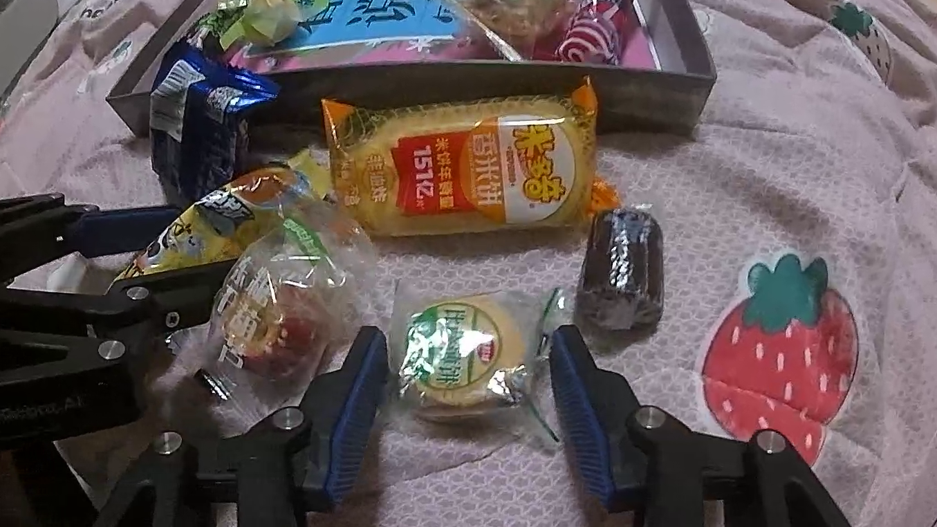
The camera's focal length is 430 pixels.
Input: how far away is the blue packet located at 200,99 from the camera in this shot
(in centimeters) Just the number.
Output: 13.1
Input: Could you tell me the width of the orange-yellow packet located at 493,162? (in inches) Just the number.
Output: 1.7
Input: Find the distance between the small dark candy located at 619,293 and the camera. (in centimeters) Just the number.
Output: 11.1
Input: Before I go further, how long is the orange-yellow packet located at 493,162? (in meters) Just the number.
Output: 0.087
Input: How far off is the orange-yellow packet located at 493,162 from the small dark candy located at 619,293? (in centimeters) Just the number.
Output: 5.5
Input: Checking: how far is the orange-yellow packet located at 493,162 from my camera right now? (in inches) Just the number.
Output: 5.2
